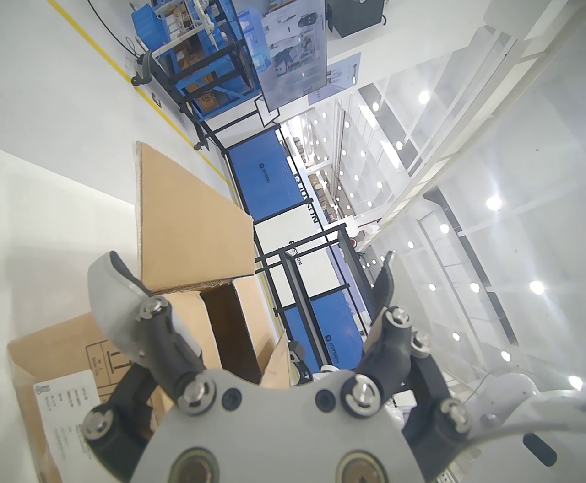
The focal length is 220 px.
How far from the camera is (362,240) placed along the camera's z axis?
609.2 cm

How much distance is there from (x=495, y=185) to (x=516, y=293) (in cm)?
203.6

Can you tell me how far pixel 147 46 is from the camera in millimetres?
2260

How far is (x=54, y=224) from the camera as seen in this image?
0.837ft

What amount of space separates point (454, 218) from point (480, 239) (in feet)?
2.055

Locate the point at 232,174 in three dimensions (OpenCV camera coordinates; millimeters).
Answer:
(-797, -1193, 3667)

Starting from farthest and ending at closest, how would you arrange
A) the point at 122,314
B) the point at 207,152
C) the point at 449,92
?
the point at 449,92, the point at 207,152, the point at 122,314

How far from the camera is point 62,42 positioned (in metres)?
1.114

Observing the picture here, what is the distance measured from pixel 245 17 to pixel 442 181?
15.443ft

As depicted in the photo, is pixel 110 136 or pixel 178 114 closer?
pixel 110 136

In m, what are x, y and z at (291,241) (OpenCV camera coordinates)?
(0.171, -0.055, 3.235)

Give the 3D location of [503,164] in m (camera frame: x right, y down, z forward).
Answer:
(3.814, -1.385, 3.464)

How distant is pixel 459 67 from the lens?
3.299 m

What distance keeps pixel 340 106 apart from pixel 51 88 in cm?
510.0

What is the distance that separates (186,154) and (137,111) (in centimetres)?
63.1

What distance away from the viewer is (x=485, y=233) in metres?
4.046

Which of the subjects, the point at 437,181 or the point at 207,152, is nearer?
the point at 207,152

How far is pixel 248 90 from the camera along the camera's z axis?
274.6 centimetres

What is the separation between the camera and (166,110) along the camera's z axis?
7.250 ft

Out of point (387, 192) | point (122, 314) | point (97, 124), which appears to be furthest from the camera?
point (387, 192)

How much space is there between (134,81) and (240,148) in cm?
207.4

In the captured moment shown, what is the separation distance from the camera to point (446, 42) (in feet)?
9.629

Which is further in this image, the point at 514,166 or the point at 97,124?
the point at 514,166
